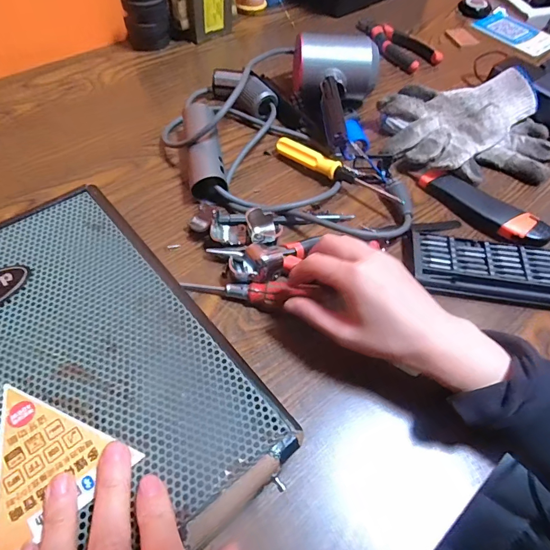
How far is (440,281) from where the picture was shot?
1.230 ft

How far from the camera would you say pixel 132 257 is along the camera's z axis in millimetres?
262

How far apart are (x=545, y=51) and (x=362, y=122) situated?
1.299 feet

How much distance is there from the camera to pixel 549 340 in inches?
14.08

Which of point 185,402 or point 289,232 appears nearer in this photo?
point 185,402

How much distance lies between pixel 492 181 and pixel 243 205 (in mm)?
290

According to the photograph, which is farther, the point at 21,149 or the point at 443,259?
the point at 21,149

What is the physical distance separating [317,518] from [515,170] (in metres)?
0.433

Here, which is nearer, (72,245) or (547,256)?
(72,245)

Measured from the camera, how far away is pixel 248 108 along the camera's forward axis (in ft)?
1.619

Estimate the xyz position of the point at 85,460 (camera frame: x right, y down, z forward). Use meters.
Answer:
(-0.091, 0.089, 0.191)

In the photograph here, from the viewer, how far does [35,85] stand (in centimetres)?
52.8

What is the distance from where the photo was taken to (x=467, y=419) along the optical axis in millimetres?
264

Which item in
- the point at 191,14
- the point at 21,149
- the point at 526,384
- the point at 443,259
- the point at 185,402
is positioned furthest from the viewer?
the point at 191,14

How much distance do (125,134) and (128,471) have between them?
1.348 feet

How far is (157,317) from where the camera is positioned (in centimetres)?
23.7

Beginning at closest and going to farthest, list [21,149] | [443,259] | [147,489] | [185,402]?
[147,489] < [185,402] < [443,259] < [21,149]

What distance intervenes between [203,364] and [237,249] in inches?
6.71

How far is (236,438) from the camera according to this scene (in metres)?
0.197

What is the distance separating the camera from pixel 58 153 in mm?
457

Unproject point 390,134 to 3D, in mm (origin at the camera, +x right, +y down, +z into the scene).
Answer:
(146, -178, 505)

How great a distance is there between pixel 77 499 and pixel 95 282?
0.401ft

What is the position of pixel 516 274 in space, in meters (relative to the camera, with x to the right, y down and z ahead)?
(0.229, -0.001, 0.379)
